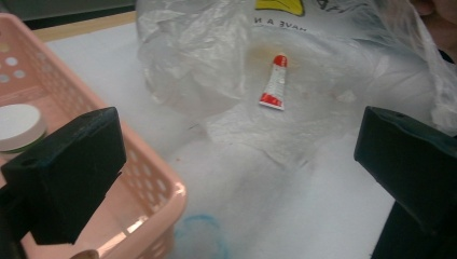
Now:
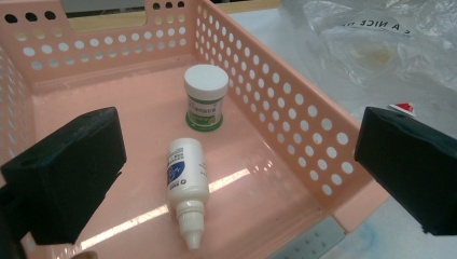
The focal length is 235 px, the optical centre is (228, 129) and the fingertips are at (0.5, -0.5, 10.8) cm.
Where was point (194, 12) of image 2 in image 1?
[18, 40]
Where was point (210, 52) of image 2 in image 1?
[48, 85]
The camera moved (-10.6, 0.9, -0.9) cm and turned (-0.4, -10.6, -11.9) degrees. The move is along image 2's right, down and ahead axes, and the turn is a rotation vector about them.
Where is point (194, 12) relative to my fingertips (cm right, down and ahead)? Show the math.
In image 1: (18, 40)
Lens distortion: small
With the camera's turn undone = (18, 40) rotated by (0.4, 10.6, 11.9) degrees = (104, 17)
Shift in x = 104 − 194 = -90 px
Pixels from centre = 104 − 228 = -124 px
Depth = (focal length × move right − pixels from centre × move ahead) ÷ shift = (235 × (-10.6) − (-124) × (-0.9)) ÷ (-90) = (-2491 − 111.6) ÷ (-90) = -2602.6 ÷ (-90) = 28.9 cm
Right of the camera ≈ -4.3 cm
Down from the camera ≈ -14.6 cm
Offset = (right, down, depth) − fingertips = (-4.3, -14.6, 28.9) − (0.5, -0.5, 10.8) = (-4.8, -14.1, 18.1) cm
Between the fingers? no
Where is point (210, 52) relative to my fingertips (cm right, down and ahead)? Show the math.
In image 1: (48, 85)
Lens distortion: small
With the camera's turn undone = (48, 85) rotated by (0.4, 10.6, 11.9) degrees = (120, 60)
Shift in x = 120 − 210 = -90 px
Pixels from centre = 120 − 228 = -108 px
Depth = (focal length × move right − pixels from centre × move ahead) ÷ shift = (235 × (-10.6) − (-108) × (-0.9)) ÷ (-90) = (-2491 − 97.2) ÷ (-90) = -2588.2 ÷ (-90) = 28.8 cm
Right of the camera = (x − centre x) × depth ÷ focal length = (210 − 228) × 28.8 ÷ 235 = -2.2 cm
Down from the camera = (y − centre y) × depth ÷ focal length = (52 − 129) × 28.8 ÷ 235 = -9.4 cm
Offset = (right, down, depth) − fingertips = (-2.2, -9.4, 28.8) − (0.5, -0.5, 10.8) = (-2.7, -8.9, 18.0) cm
Between the fingers? no
